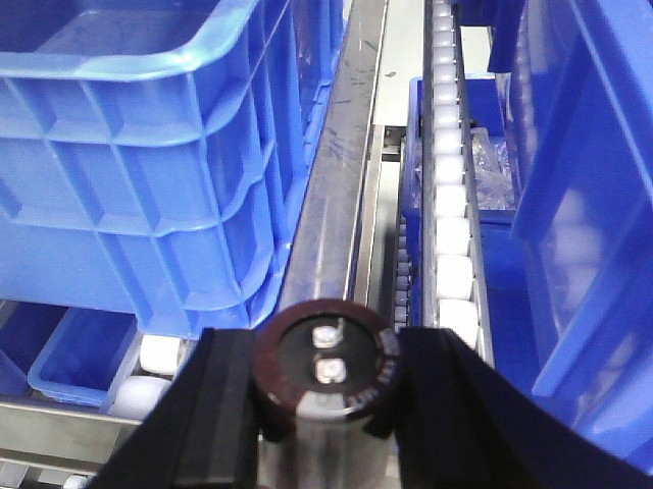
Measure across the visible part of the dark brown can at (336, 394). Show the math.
Real span ≈ 2.4 cm
Edges: (258, 394), (394, 394)
Span in pixels = 394 − 258 = 136 px
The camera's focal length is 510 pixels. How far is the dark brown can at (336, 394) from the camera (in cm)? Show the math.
Depth = focal length × real span / span in pixels = 510 × 2.4 / 136 = 9.0 cm
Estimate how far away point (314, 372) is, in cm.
9.3
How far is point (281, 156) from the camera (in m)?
0.298
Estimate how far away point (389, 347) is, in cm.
9.8
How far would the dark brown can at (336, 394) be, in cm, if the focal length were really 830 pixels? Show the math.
Depth = focal length × real span / span in pixels = 830 × 2.4 / 136 = 14.6 cm
